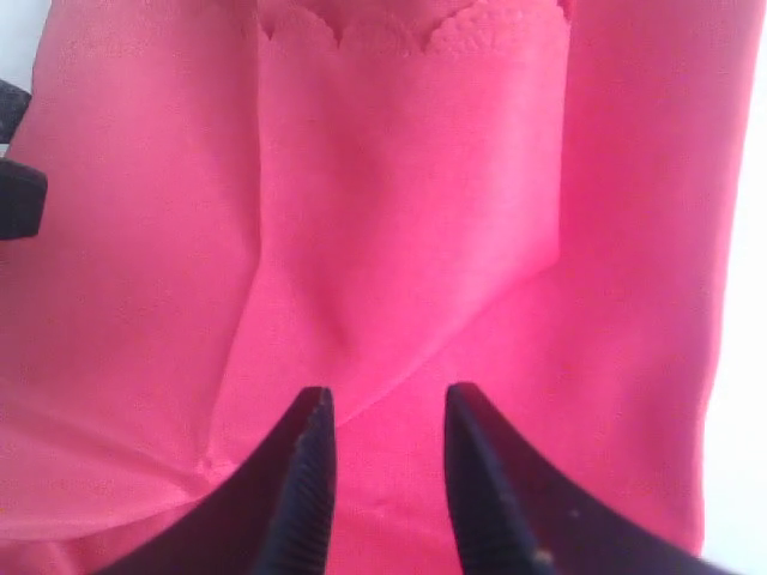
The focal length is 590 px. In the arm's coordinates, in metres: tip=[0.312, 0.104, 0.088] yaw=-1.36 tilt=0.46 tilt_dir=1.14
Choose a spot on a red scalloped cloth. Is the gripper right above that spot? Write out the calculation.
Red scalloped cloth: pixel (560, 236)
Going straight down, the gripper lands at: (481, 339)
Error right in the picture: about 0.024 m
Error up in the picture: about 0.038 m
Picture right, in the arm's axes = (cos(yaw), sin(yaw)) = (cos(-1.36), sin(-1.36)) = (0.209, -0.978)
Picture up, in the arm's axes = (-sin(yaw), cos(yaw)) = (0.978, 0.209)
Move = error right * picture right + error up * picture up = 0.024 * (0.209, -0.978) + 0.038 * (0.978, 0.209) = (0.042, -0.016) m
New position = tip + move = (0.312, 0.104) + (0.042, -0.016) = (0.354, 0.088) m
Distance to move = sqrt(0.042^2 + (-0.016)^2) = 0.045 m
Lined up (within 0.02 m)? 0.045 >= 0.02, so no
